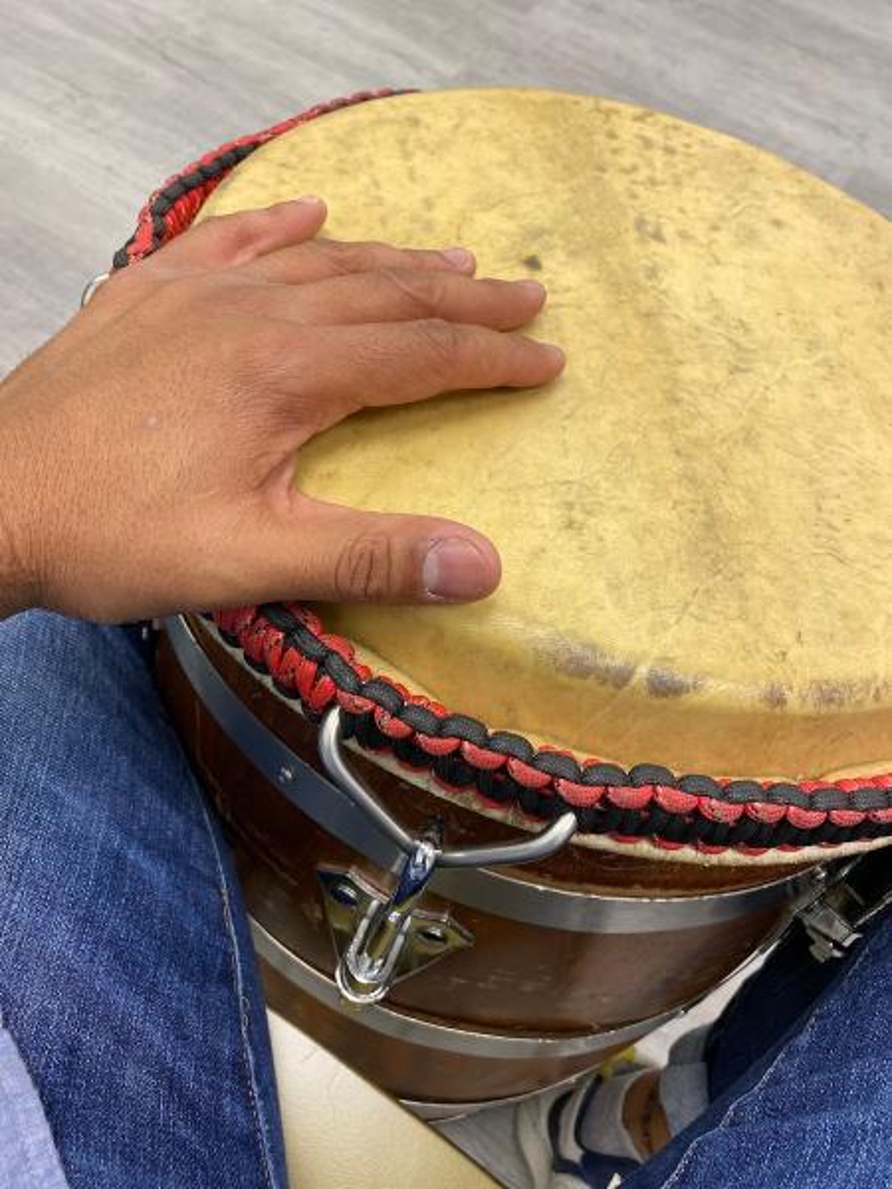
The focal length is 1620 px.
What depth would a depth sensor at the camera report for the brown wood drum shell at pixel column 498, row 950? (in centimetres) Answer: 59.3
